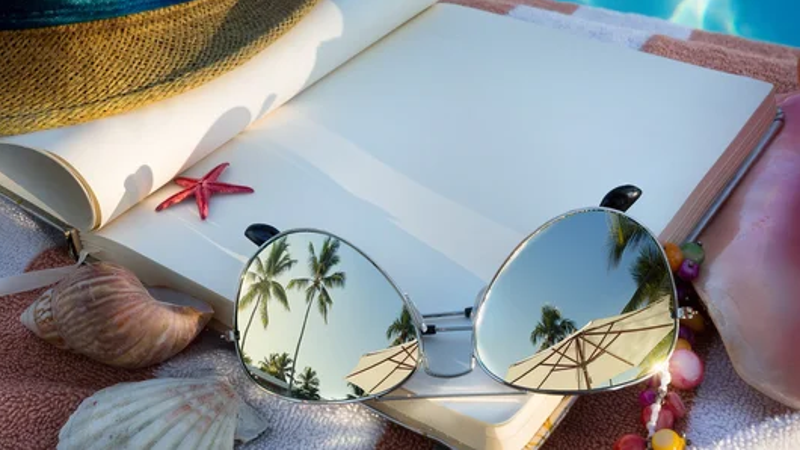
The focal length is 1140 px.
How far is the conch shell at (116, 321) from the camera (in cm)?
37.4
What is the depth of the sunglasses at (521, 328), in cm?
34.9
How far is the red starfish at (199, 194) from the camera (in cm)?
42.4
